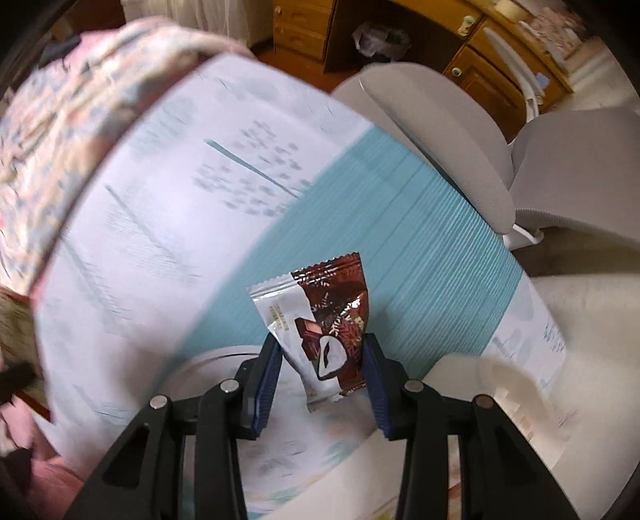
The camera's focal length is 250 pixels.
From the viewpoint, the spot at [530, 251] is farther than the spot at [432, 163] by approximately 6.9 centimeters.
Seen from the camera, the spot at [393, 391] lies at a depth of 7.8 centimeters.
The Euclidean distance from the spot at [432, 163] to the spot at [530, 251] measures 25.8 centimeters.
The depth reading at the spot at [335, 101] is 22.2 centimeters.
